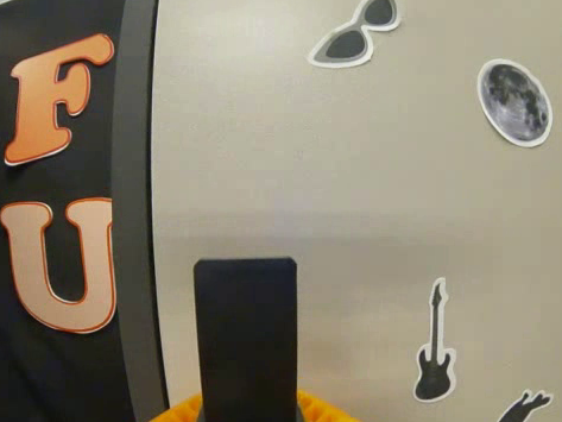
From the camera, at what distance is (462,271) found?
0.149 meters

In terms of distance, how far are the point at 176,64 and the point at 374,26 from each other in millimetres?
88

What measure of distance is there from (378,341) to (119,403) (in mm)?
731

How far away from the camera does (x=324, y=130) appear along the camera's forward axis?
0.494ft

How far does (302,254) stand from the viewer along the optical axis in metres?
0.149

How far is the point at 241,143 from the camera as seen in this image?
15.1 cm

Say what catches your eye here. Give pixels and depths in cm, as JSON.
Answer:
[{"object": "pale grey cabinet door", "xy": [414, 182], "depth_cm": 15.0}]

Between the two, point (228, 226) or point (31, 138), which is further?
point (31, 138)

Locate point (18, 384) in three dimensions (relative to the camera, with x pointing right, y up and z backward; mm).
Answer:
(-593, -449, -654)

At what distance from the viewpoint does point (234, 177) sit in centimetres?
15.0

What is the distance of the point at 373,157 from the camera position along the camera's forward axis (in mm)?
150

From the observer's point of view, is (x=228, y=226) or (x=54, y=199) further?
(x=54, y=199)

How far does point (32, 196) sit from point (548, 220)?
80.6 centimetres

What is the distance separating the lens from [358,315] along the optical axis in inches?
5.86

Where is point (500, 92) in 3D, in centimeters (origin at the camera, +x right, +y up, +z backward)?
(10.2, 6.3, -15.1)

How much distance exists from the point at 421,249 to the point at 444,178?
0.034 meters

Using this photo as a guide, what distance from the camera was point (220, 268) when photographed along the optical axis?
0.111 meters
